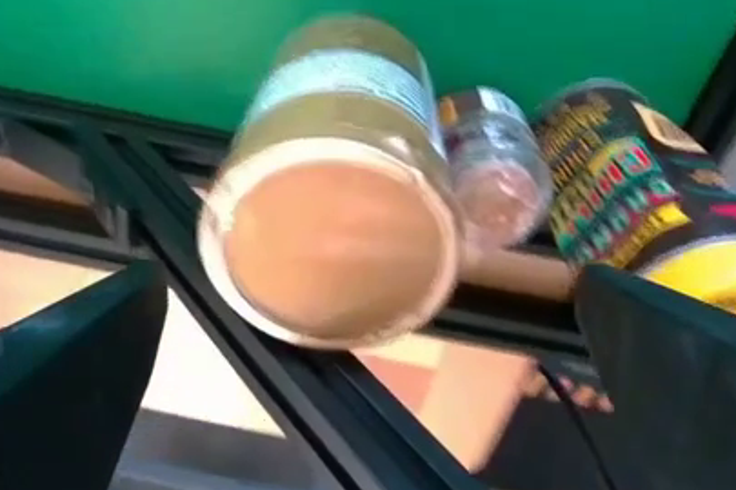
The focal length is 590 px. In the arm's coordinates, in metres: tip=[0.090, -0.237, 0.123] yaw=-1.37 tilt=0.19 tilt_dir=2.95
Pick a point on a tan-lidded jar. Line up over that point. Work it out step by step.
Tan-lidded jar: pixel (338, 207)
Where the gripper would land: (353, 222)
Error right in the picture ≈ -0.004 m
Error up in the picture ≈ 0.003 m
Picture right, in the arm's axes = (cos(yaw), sin(yaw)) = (cos(-1.37), sin(-1.37)) = (0.199, -0.980)
Picture up, in the arm's axes = (-sin(yaw), cos(yaw)) = (0.980, 0.199)
Move = error right × picture right + error up × picture up = -0.004 × (0.199, -0.980) + 0.003 × (0.980, 0.199) = (0.002, 0.005) m
Target = tip + move = (0.090, -0.237) + (0.002, 0.005) = (0.092, -0.232) m
Distance to move = √(0.002² + 0.005²) = 0.005 m
Lined up already (within 0.02 m)? 0.005 < 0.02, so yes
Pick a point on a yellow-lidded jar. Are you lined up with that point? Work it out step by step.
Yellow-lidded jar: pixel (658, 198)
Where the gripper would land: (353, 222)
Error right in the picture ≈ 0.081 m
Error up in the picture ≈ -0.009 m (as if seen from straight overhead; perspective puts the point's pixel above the landing spot)
Picture right, in the arm's axes = (cos(yaw), sin(yaw)) = (cos(-1.37), sin(-1.37)) = (0.199, -0.980)
Picture up, in the arm's axes = (-sin(yaw), cos(yaw)) = (0.980, 0.199)
Move = error right × picture right + error up × picture up = 0.081 × (0.199, -0.980) + (-0.009) × (0.980, 0.199) = (0.007, -0.081) m
Target = tip + move = (0.090, -0.237) + (0.007, -0.081) = (0.097, -0.318) m
Distance to move = √(0.007² + (-0.081)²) = 0.081 m
Lined up (within 0.02 m)? 0.081 ≥ 0.02, so no
